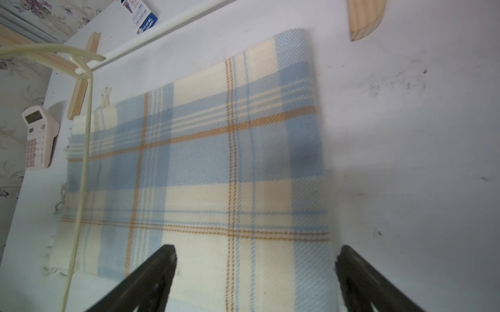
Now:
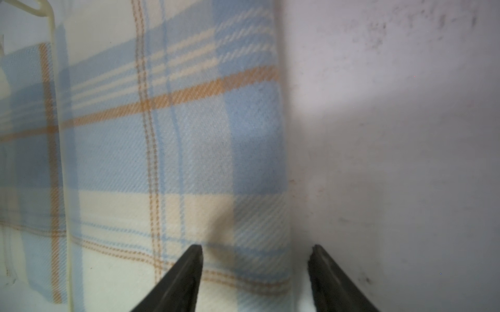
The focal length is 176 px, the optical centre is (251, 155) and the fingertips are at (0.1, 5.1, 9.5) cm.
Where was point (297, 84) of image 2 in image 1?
[328, 115]
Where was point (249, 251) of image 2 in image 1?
[303, 213]
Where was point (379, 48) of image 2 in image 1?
[376, 97]
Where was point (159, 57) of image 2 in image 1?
[243, 101]
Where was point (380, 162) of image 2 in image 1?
[381, 157]
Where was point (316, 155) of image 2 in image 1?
[341, 154]
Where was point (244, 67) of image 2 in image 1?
[298, 106]
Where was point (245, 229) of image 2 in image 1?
[300, 199]
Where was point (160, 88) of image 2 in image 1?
[243, 118]
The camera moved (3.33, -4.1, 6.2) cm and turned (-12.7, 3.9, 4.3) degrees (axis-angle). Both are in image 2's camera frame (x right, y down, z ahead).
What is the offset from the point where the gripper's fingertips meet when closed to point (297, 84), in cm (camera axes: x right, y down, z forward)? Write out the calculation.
In image 1: (328, 115)
Lens distortion: small
With the camera's turn undone = (328, 115) rotated by (12.7, -3.9, -4.3) degrees = (315, 67)
Parallax in x = 315 - 297 = 18 px
Pixels from centre = 315 - 251 = 64 px
Depth = (focal length × move right - pixels from centre × move ahead) / parallax = (176 × 3.33 - 64 × 6.2) / 18 = (586.08 - 396.8) / 18 = 189.28 / 18 = 10.5 cm
Right of the camera ≈ 2.7 cm
Down from the camera ≈ -4.0 cm
From the fingertips = (right, down, depth) - fingertips = (2.7, -4.0, 10.5) - (0.1, 5.1, 9.5) = (2.6, -9.1, 1.0) cm
Between the fingers? no
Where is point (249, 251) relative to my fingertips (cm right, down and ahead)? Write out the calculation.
In image 1: (303, 213)
Lens distortion: small
With the camera's turn undone = (303, 213) rotated by (12.7, -3.9, -4.3) degrees = (291, 168)
Parallax in y = 168 - 251 = -83 px
Pixels from centre = 168 - 155 = 13 px
Depth = (focal length × move down - pixels from centre × move ahead) / parallax = (176 × (-4.1) - 13 × 6.2) / (-83) = (-721.6 - 80.6) / (-83) = -802.2 / (-83) = 9.7 cm
Right of the camera ≈ -0.1 cm
Down from the camera ≈ 5.0 cm
From the fingertips = (right, down, depth) - fingertips = (-0.1, 5.0, 9.7) - (0.1, 5.1, 9.5) = (-0.2, -0.1, 0.2) cm
Between the fingers? yes
